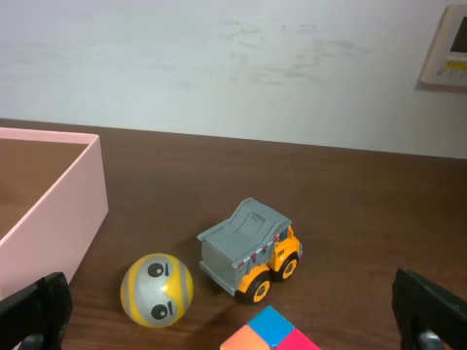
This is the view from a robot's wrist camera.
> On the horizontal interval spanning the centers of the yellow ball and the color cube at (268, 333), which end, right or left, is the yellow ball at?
Left
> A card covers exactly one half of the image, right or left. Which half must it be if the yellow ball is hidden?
Left
